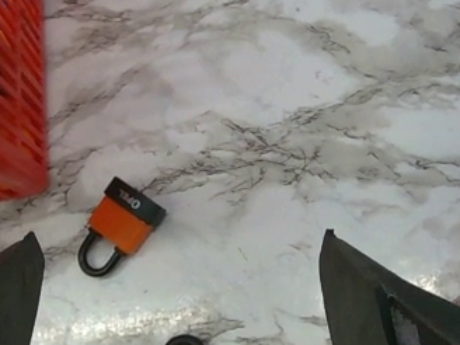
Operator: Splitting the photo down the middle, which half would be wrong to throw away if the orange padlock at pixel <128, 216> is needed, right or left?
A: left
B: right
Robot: A
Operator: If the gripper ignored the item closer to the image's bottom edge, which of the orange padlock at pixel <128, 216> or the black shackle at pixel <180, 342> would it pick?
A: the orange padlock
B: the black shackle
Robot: A
